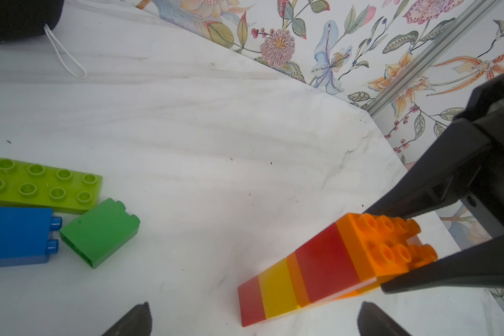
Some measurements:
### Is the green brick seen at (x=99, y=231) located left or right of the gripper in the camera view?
left

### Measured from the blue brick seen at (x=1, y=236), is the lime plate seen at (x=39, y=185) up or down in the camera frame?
up

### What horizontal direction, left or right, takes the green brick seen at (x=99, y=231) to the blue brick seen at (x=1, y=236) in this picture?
left

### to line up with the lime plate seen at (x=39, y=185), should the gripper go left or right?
left

